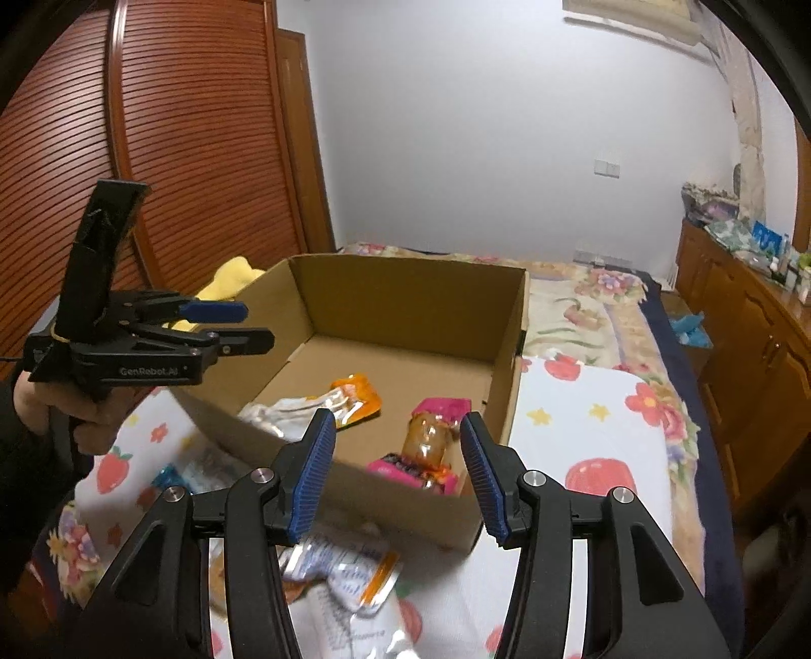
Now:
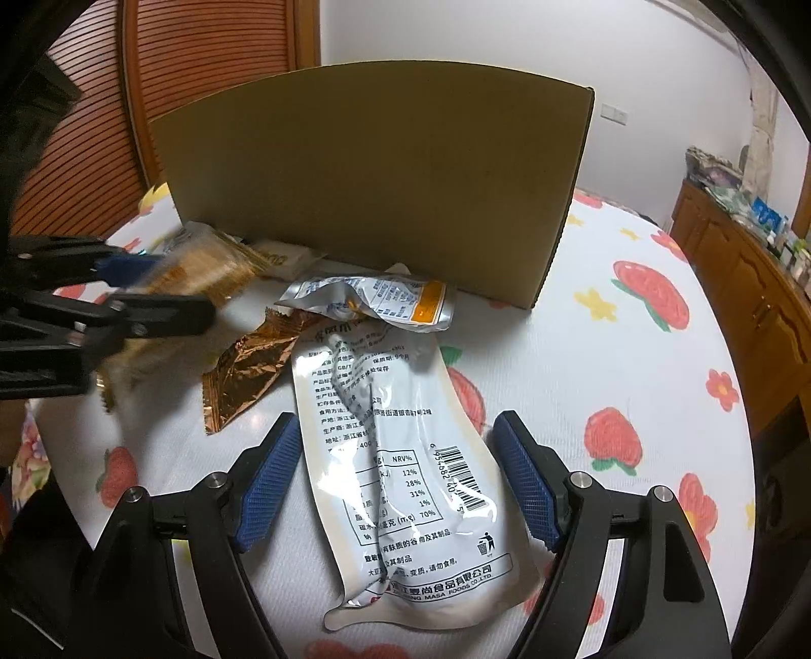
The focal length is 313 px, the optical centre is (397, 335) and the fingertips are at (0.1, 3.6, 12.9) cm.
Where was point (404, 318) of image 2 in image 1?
[357, 596]
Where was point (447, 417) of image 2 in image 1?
[394, 636]
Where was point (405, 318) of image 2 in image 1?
[358, 595]
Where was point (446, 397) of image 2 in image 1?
[395, 624]
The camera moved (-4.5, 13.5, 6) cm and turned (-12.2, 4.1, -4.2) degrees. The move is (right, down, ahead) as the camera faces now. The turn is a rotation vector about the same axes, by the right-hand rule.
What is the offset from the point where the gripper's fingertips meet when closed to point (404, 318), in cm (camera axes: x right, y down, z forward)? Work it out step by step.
In image 1: (357, 596)
Lens distortion: too large to triangulate
Depth ≈ 12.1 cm
Right of the camera = (x - centre x) · depth / focal length = (404 - 397) · 12.1 / 313 = 0.3 cm
Down from the camera = (y - centre y) · depth / focal length = (318 - 335) · 12.1 / 313 = -0.7 cm
From the fingertips = (right, down, depth) - fingertips = (0.3, -0.7, 12.1) - (0.1, 3.6, 12.9) = (0.2, -4.3, -0.8) cm
If I closed now, would that point be between the fingertips? no
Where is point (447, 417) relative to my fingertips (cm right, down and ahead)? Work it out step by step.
In image 1: (394, 636)
Lens distortion: too large to triangulate
Depth ≈ 11.1 cm
Right of the camera ≈ 1.9 cm
Down from the camera ≈ 3.0 cm
From the fingertips = (right, down, depth) - fingertips = (1.9, 3.0, 11.1) - (0.1, 3.6, 12.9) = (1.8, -0.6, -1.8) cm
If I closed now, would that point be between the fingertips? maybe
